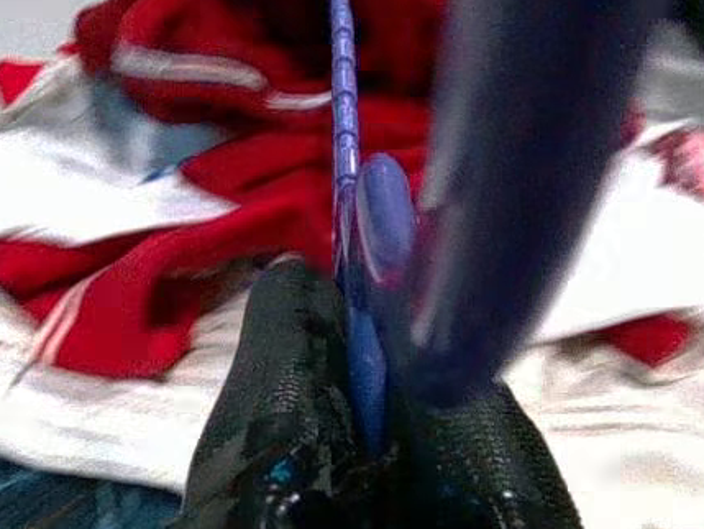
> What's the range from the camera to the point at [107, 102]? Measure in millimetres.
374 mm.
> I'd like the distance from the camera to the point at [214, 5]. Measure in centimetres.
27.8 cm.
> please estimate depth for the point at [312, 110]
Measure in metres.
0.288 m.
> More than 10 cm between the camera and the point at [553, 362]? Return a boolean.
True
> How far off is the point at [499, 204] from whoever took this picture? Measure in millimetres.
69 mm.
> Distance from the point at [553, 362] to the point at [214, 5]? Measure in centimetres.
19.9 cm.
